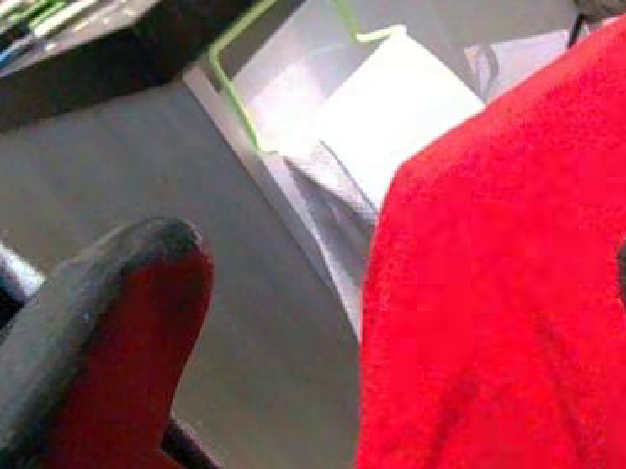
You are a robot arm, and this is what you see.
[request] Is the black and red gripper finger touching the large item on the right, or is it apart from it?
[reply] Apart from it
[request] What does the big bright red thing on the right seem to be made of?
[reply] It seems to be made of a soft, slightly fuzzy fabric.
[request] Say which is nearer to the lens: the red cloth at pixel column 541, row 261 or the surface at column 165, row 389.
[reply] The surface at column 165, row 389, I think.
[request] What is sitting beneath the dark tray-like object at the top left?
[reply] A plain grey surface is beneath it.
